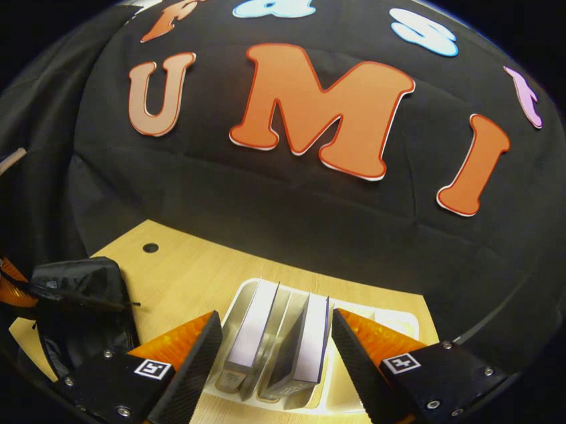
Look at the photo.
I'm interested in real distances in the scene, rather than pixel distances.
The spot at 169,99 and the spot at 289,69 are 0.34 m apart.
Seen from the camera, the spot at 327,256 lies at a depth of 0.60 m.
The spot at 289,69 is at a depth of 0.36 m.
